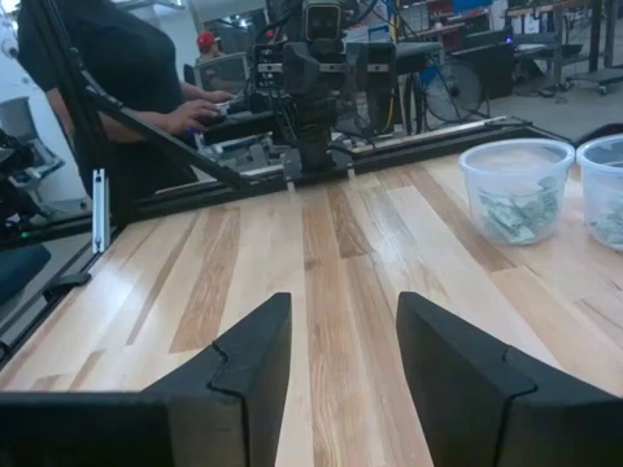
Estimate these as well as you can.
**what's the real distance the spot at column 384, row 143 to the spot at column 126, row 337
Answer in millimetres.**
579

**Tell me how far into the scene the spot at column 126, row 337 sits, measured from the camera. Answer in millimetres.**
423

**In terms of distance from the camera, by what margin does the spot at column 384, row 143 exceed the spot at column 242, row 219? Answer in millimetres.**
157

